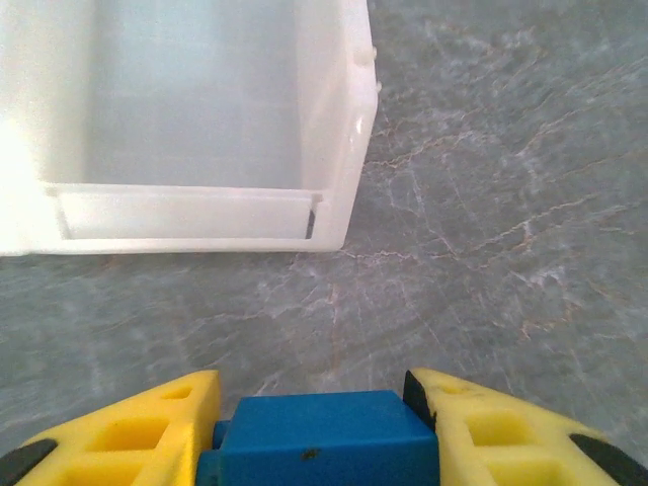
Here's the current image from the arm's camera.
Input: Please estimate how far the spot at pixel (174, 64) lies from the spot at pixel (60, 367). Answer in inches.
Output: My estimate is 5.9 inches.
Input: what is distance of the spot at pixel (293, 451) to the camera
Answer in inches.
Output: Looks like 2.8 inches.
Input: camera distance: the spot at pixel (417, 58) less than the spot at pixel (174, 64)?
Output: No.
Input: Give the range difference of the spot at pixel (137, 271) relative to the spot at pixel (331, 107). Answer in inches.
Output: 1.3 inches farther.
Input: Give me the direct distance from the spot at pixel (331, 107) to the spot at pixel (224, 201). Answer in inches.
Output: Straight line: 2.1 inches.
Input: What's the z-distance of the spot at pixel (224, 201) from the camera in inches?
Output: Around 5.8 inches.
Input: Depth to the spot at pixel (60, 367), please. Answer in inches.
Output: The depth is 6.4 inches.
Input: Estimate the distance that separates the spot at pixel (417, 58) and the spot at pixel (293, 451). Answer in inches.
Output: Around 9.1 inches, point to point.
